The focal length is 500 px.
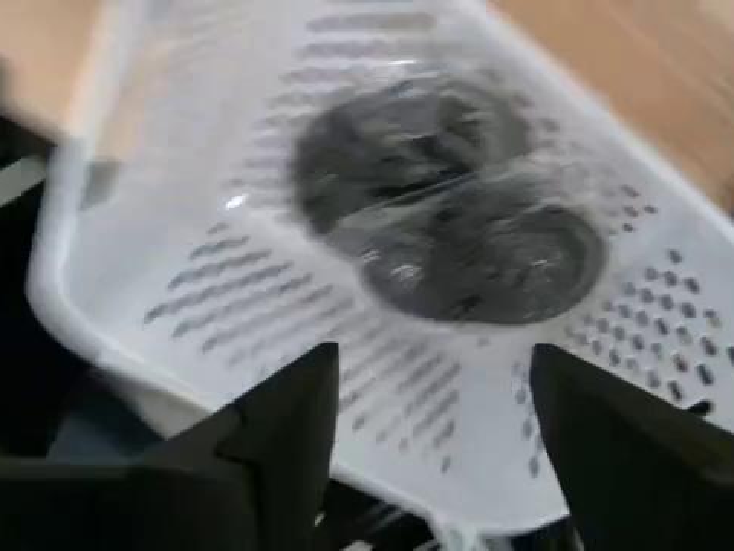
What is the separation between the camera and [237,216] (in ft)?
0.71

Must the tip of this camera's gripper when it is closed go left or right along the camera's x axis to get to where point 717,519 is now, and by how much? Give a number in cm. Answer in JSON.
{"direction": "right", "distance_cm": 2.3}

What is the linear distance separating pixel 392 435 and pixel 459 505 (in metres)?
0.04

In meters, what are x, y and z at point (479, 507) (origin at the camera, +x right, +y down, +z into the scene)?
(0.047, 0.096, 0.202)

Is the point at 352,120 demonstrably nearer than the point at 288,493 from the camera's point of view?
No

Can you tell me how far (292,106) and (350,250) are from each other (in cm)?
6.4

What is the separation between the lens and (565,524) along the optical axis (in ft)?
0.65

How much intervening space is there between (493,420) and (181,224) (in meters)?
0.15

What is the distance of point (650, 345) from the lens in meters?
0.18

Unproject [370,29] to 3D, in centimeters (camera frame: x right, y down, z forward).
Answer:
(0.1, -8.3, 16.9)

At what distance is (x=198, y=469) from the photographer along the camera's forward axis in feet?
0.19

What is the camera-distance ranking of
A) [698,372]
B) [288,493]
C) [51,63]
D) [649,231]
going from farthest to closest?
[51,63] → [649,231] → [698,372] → [288,493]

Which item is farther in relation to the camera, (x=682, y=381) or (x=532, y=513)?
(x=532, y=513)

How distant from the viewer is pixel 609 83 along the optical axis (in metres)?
0.17

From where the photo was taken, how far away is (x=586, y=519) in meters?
0.08

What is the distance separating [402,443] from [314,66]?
149 millimetres

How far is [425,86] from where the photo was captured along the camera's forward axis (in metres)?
0.17

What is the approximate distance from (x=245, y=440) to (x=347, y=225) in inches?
6.01

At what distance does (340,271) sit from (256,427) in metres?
0.16

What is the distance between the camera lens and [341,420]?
194 millimetres

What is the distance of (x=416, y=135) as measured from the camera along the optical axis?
0.603ft

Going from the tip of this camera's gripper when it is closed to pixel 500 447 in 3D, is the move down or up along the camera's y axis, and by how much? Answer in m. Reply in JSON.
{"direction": "down", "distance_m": 0.055}

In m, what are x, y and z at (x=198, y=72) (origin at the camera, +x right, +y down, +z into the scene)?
(-0.064, -0.077, 0.191)

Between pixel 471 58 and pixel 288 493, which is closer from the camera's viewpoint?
pixel 288 493

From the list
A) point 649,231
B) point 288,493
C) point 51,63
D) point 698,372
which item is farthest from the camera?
point 51,63

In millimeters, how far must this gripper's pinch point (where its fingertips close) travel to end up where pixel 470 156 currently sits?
101

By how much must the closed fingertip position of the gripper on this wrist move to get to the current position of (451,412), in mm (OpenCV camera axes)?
(22, 42, 111)
